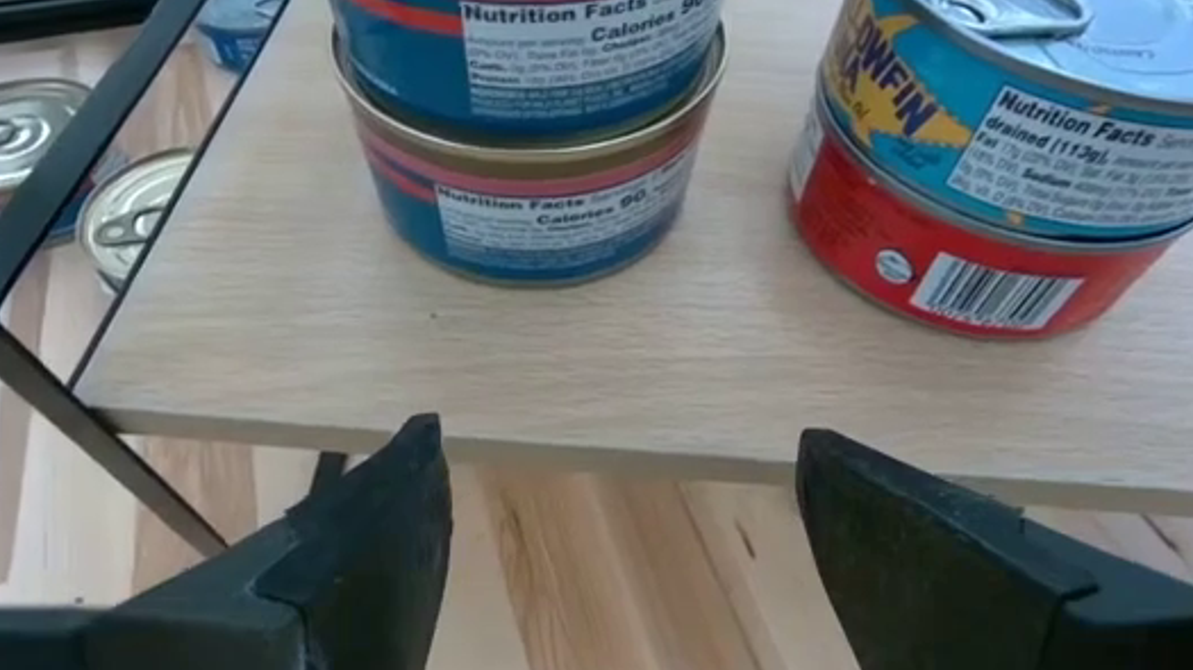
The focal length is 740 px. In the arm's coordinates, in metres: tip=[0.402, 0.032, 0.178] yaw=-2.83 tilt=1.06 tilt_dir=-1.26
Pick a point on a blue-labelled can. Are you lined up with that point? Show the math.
Blue-labelled can: pixel (1048, 71)
Spot straight below the gripper: (617, 538)
Error right in the image ≈ 0.069 m
Error up in the image ≈ 0.052 m
Image right, in the arm's axes = (cos(yaw), sin(yaw)) = (cos(-2.83), sin(-2.83)) = (-0.952, -0.307)
Image up, in the arm's axes = (-sin(yaw), cos(yaw)) = (0.307, -0.952)
Move = error right · image right + error up · image up = 0.069 · (-0.952, -0.307) + 0.052 · (0.307, -0.952) = (-0.050, -0.071) m
New position = tip + move = (0.402, 0.032) + (-0.050, -0.071) = (0.352, -0.039) m
Length of the move = √((-0.050)² + (-0.071)²) = 0.087 m
Lined up (within 0.02 m)? 0.087 ≥ 0.02, so no
